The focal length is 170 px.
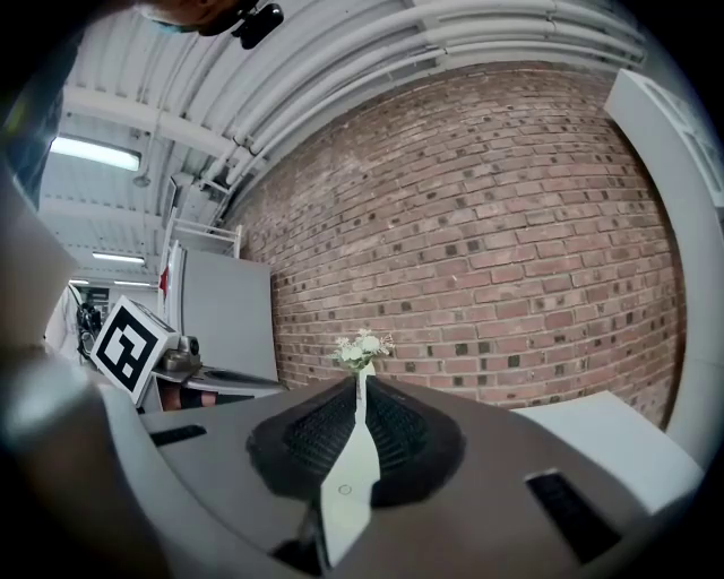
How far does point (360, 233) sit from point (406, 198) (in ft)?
0.821

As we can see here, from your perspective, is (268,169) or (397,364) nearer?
(397,364)

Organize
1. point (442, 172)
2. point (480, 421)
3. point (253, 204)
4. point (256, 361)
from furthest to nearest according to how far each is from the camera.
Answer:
point (253, 204) > point (256, 361) > point (442, 172) > point (480, 421)

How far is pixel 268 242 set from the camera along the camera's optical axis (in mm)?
1120

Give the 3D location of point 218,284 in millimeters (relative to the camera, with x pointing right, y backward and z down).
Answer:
(-695, -687, -39)

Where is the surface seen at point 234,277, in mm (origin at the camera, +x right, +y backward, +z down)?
(-660, -765, -76)

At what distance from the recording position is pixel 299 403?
0.071 meters

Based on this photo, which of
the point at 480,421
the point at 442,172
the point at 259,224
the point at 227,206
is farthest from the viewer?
the point at 227,206

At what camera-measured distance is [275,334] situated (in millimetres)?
1019

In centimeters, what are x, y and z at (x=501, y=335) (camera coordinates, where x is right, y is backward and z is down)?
(45.7, -46.1, 14.1)

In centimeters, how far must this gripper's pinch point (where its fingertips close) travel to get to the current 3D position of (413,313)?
54.6

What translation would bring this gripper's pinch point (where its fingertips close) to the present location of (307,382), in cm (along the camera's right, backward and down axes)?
(-29.9, -75.4, 44.9)

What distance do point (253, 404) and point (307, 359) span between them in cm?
89.5

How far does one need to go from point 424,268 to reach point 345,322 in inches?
16.13

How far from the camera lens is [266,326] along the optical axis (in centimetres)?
90.2

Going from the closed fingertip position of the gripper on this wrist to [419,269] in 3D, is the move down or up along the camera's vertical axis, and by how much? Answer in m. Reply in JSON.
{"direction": "up", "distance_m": 0.137}

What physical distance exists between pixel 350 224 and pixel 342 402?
787mm

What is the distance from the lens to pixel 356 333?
0.728 metres

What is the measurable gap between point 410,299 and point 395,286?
7.5cm

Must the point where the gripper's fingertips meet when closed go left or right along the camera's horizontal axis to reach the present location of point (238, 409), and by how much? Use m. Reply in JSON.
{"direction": "left", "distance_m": 0.047}

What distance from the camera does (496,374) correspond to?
1.493ft

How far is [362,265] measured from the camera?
0.731m

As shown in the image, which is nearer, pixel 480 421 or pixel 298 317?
pixel 480 421

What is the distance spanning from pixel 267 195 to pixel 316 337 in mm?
1242

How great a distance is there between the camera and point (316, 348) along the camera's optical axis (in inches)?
33.03

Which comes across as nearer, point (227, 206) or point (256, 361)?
point (256, 361)

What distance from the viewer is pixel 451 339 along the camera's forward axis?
54.2 cm
